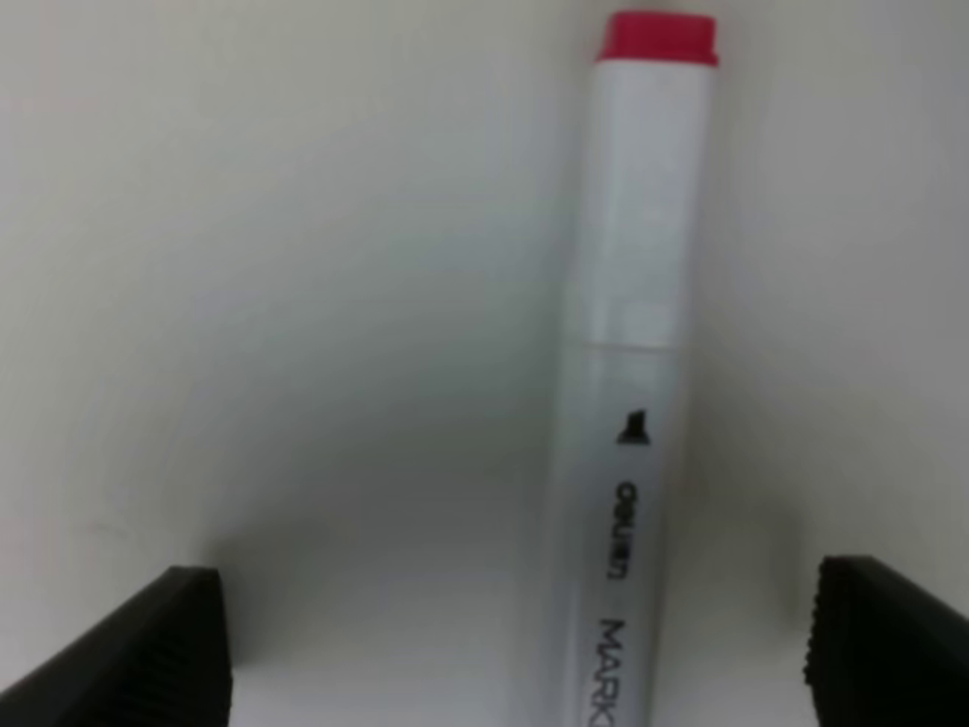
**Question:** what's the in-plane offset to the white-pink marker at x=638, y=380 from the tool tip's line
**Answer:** The end effector points straight at the white-pink marker at x=638, y=380 after shifting 0.5 in to the right and 1.4 in up.

